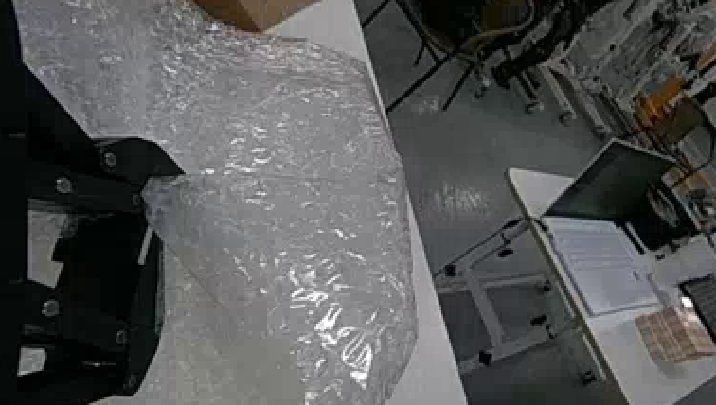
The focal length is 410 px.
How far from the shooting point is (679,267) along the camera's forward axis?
1.105 metres

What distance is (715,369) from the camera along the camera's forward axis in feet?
3.346

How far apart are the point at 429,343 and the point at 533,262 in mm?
1930

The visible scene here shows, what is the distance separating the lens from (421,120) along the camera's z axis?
7.795 feet

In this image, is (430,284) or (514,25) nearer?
(430,284)

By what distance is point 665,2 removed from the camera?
3160mm

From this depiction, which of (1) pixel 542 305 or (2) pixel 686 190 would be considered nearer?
(1) pixel 542 305

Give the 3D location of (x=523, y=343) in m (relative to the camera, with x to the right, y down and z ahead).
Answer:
(0.438, 0.374, 1.070)

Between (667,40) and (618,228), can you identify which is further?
(667,40)

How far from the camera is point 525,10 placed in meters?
1.962

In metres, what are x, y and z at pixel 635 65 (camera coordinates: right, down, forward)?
(2.924, -1.450, 4.197)

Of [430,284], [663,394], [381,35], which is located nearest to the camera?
[430,284]

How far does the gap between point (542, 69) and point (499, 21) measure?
2.026 meters

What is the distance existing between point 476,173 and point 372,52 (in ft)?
3.132

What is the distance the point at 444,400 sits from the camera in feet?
1.388

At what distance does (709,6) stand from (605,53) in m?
1.042

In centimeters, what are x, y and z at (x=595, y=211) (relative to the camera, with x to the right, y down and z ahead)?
(62.0, 2.2, 104.7)

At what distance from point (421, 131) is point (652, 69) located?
346.1cm

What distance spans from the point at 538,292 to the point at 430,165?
834mm

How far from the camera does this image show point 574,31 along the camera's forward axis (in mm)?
2850

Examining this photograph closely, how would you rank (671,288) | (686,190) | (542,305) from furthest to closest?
(686,190)
(542,305)
(671,288)

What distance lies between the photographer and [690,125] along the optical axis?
3.507 m

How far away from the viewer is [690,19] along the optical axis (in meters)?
3.097
